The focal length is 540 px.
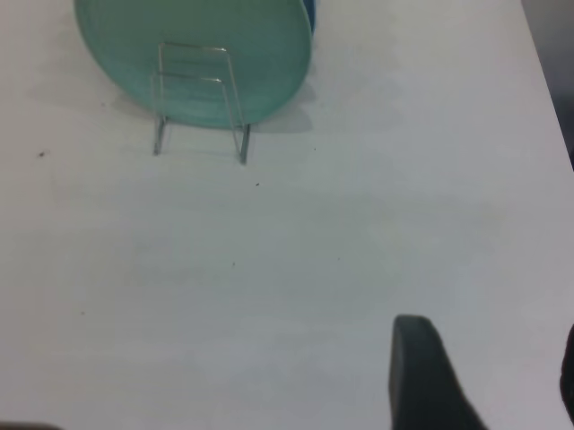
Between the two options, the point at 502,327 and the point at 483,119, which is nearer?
the point at 502,327

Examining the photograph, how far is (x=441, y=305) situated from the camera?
0.46 meters

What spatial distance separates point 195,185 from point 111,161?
0.282 feet

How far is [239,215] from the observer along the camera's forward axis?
498mm

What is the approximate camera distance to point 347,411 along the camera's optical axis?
1.343ft

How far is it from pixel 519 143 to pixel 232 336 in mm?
345

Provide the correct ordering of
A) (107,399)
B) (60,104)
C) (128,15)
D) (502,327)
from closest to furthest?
(107,399) < (502,327) < (128,15) < (60,104)

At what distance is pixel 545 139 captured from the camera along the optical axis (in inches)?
21.85

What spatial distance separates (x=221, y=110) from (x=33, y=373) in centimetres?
28.7

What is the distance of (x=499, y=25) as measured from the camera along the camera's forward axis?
2.113ft

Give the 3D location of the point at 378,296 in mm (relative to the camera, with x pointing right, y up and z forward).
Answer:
(80, -65, 459)

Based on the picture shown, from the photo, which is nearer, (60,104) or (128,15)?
(128,15)

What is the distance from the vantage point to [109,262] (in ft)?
1.54

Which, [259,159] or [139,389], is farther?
[259,159]

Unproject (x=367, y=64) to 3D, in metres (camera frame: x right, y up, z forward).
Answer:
(0.094, 0.172, 0.605)

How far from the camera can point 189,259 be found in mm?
472

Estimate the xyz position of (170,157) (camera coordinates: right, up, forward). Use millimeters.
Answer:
(-108, 61, 530)

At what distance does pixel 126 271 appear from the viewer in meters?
0.47

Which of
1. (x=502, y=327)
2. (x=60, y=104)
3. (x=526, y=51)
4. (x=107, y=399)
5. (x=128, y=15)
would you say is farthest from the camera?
(x=526, y=51)

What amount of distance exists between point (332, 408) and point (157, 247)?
19.9 centimetres

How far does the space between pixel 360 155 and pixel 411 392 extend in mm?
458

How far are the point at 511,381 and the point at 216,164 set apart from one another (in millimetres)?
317

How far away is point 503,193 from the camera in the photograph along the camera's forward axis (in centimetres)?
51.9
